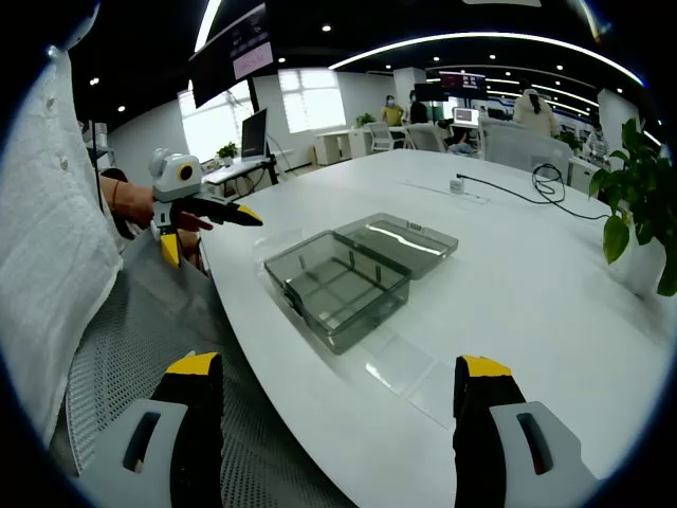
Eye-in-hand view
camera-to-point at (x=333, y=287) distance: 30.6 cm
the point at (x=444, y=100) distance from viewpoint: 265.1 cm
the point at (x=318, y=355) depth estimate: 22.2 cm
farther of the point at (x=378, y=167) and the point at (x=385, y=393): the point at (x=378, y=167)
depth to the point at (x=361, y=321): 20.8 cm
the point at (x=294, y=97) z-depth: 432.0 cm
